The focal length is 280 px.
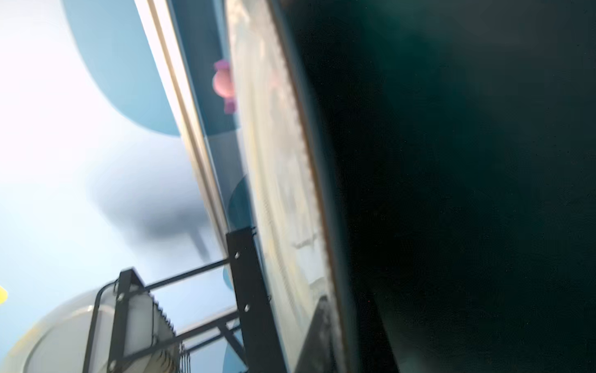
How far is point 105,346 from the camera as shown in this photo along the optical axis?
1.568 ft

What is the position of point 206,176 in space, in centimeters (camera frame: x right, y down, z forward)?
(-16.7, -2.2, 55.2)

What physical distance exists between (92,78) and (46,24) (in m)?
0.073

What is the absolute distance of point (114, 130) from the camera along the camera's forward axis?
1.641 feet

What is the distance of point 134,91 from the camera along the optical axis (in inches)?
17.90

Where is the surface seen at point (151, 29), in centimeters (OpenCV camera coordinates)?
(-17.9, -18.4, 35.1)

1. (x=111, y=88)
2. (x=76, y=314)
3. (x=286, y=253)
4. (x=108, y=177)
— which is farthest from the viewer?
(x=108, y=177)

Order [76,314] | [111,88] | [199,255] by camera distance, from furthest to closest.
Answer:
[199,255]
[76,314]
[111,88]

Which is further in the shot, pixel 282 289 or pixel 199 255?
pixel 199 255

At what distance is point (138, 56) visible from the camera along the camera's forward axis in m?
0.420

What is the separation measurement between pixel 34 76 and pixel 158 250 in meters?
0.454

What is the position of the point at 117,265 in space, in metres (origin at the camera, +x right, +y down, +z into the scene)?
(-0.424, 0.170, 0.759)

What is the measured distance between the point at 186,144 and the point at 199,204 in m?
0.239

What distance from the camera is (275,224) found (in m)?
0.214

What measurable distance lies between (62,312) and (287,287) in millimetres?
479

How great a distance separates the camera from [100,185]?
22.60 inches

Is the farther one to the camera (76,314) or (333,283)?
(76,314)

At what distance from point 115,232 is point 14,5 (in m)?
0.435

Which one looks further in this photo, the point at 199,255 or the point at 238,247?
the point at 199,255

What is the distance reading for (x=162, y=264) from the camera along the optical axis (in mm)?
818

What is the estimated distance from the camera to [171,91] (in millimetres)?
413

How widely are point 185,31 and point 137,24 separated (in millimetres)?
71

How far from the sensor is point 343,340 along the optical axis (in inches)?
2.77
